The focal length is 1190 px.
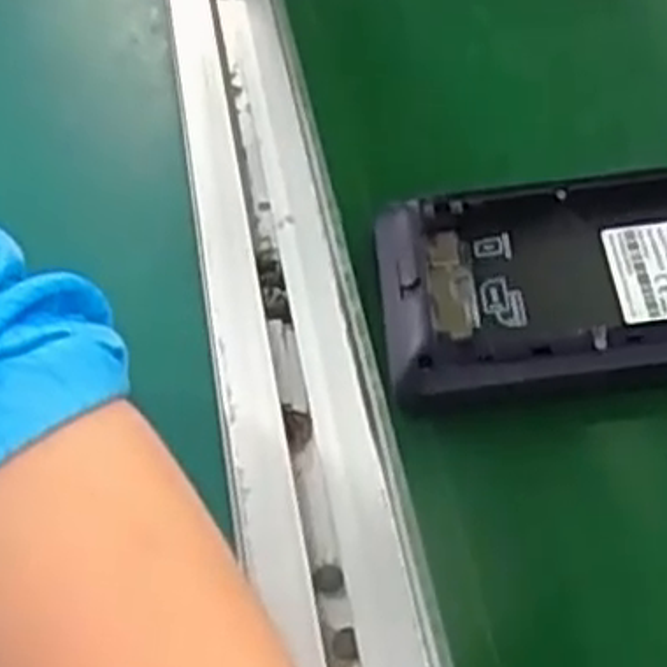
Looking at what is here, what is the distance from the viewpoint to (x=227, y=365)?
36.5 centimetres

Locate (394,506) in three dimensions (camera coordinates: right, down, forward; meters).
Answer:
(0.017, 0.047, 0.329)

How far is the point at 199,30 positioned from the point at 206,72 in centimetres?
2.8

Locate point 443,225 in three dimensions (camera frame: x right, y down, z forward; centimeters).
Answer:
(3.5, -3.4, 37.8)

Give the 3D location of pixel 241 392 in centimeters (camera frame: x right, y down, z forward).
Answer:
(-2.6, 1.7, 35.9)

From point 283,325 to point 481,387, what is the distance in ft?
0.240

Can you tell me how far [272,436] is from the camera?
13.69 inches

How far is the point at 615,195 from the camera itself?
0.376 m

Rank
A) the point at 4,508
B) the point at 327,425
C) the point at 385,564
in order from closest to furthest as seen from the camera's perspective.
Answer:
1. the point at 4,508
2. the point at 385,564
3. the point at 327,425

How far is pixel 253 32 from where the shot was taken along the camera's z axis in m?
0.468

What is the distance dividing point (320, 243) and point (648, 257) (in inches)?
4.25

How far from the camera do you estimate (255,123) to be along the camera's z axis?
1.466 ft

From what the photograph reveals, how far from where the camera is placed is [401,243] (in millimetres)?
376

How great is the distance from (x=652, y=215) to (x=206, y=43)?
0.677ft

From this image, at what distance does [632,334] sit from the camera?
33.6cm

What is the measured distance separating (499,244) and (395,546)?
10.4 centimetres

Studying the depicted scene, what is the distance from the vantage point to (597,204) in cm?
37.7

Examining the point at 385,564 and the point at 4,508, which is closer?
the point at 4,508

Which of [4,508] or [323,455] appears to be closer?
[4,508]

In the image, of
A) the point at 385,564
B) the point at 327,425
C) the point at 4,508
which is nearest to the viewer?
the point at 4,508

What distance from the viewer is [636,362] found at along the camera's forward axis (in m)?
0.334

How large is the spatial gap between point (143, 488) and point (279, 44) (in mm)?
231
